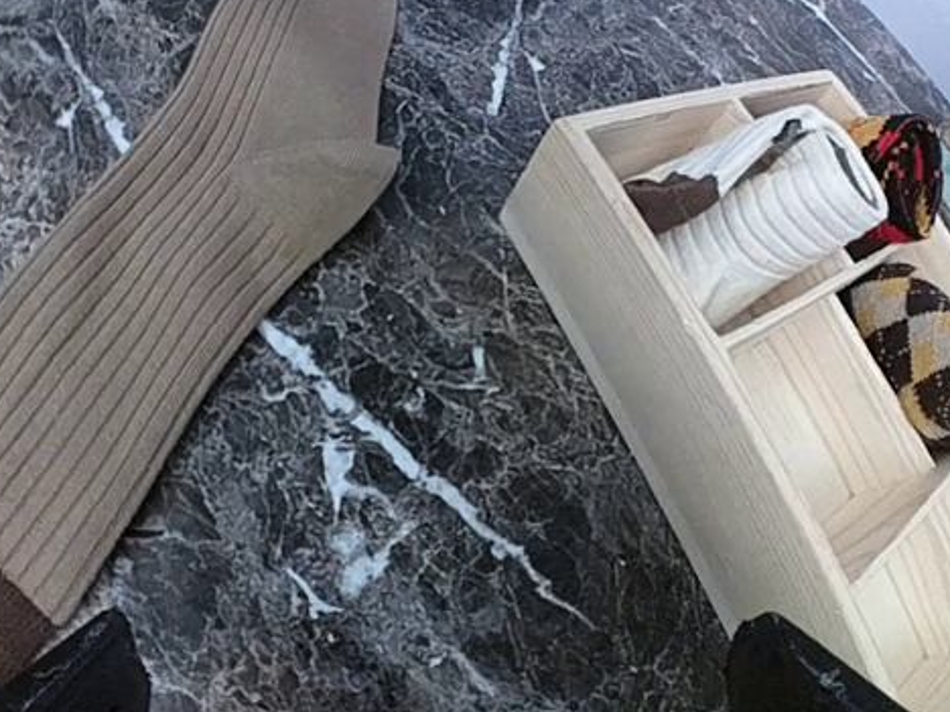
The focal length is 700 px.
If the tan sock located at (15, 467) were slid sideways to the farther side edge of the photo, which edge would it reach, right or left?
right
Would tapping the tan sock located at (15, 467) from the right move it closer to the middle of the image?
no
